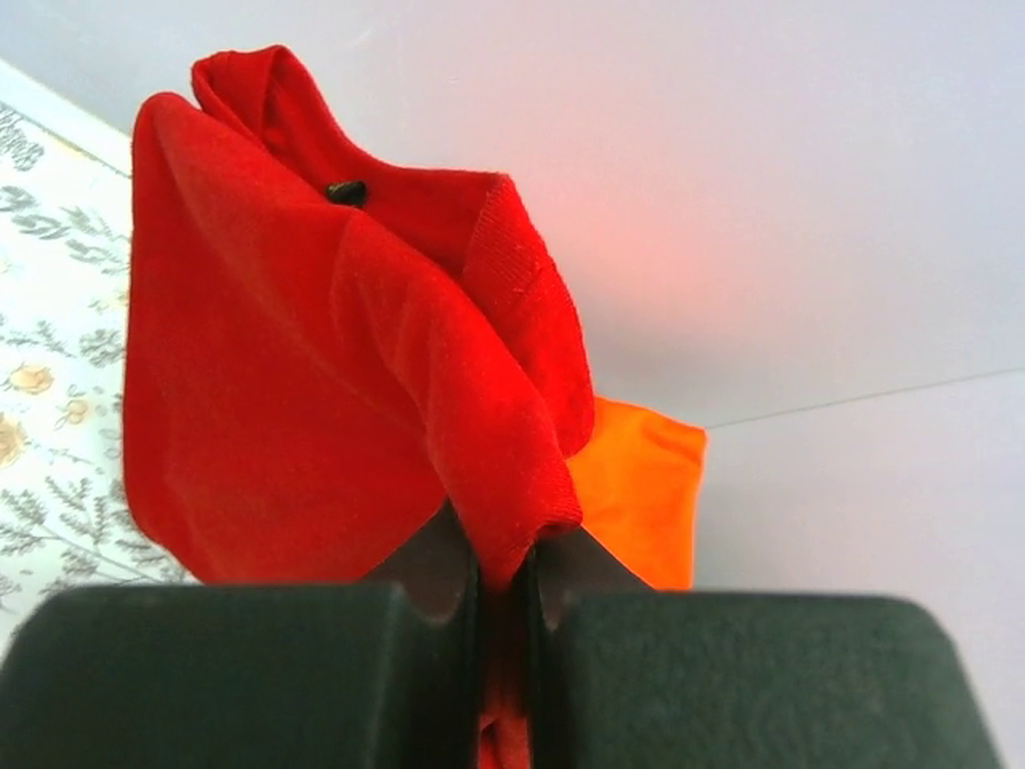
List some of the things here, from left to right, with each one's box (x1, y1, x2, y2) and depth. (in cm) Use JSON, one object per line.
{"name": "floral fabric", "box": [0, 101, 187, 655], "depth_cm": 34.0}
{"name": "orange cloth", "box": [479, 397, 706, 769], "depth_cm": 45.2}

